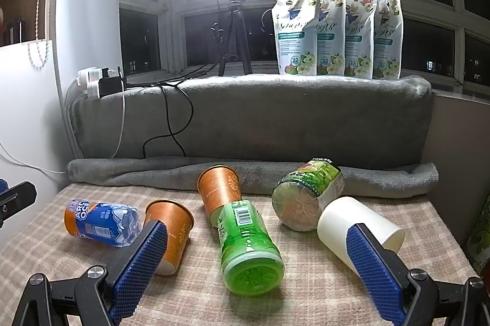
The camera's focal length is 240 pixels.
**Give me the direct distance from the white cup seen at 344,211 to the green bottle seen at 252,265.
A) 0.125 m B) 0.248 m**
A) 0.125 m

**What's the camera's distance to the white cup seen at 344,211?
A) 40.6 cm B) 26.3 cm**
B) 26.3 cm

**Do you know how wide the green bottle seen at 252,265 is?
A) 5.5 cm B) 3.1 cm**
A) 5.5 cm

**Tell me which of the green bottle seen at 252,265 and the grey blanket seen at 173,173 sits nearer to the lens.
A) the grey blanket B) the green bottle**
B) the green bottle

